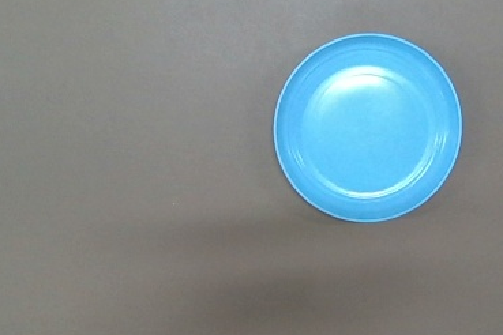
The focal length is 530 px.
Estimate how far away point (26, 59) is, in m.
0.556
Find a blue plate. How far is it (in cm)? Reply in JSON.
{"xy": [368, 125], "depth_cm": 56.8}
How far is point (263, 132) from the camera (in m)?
0.574
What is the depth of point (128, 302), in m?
0.603
